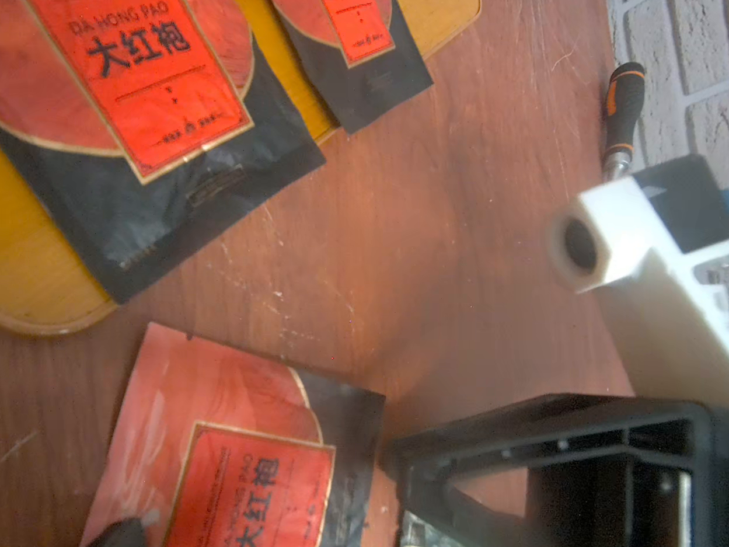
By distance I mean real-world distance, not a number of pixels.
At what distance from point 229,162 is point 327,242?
2.12 inches

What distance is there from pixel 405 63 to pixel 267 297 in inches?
4.80

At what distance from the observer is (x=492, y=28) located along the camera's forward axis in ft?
0.99

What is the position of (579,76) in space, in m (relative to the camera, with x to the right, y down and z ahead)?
(0.213, -0.184, 0.443)

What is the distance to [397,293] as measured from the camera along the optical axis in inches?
7.17

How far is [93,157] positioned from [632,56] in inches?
27.89

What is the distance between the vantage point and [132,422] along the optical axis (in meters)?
0.09

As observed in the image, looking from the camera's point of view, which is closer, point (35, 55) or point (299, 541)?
point (35, 55)

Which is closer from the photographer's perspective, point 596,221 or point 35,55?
point 35,55

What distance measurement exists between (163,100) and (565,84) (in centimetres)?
40.8

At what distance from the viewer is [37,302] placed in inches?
3.04

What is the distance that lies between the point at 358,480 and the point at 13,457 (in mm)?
110

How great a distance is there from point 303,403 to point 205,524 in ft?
0.15

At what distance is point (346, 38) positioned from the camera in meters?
0.16

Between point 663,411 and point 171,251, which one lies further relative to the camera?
point 663,411

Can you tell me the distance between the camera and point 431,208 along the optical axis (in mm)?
213

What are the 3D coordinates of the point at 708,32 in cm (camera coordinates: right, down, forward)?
(40.9, -26.9, 55.2)

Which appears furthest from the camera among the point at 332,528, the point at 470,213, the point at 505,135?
the point at 505,135

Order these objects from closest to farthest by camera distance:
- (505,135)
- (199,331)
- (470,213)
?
(199,331) < (470,213) < (505,135)

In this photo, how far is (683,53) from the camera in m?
0.57

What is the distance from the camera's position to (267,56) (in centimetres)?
13.5

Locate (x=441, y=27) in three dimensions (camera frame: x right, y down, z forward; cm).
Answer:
(4.1, -12.6, 23.6)

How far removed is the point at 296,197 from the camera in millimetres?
147
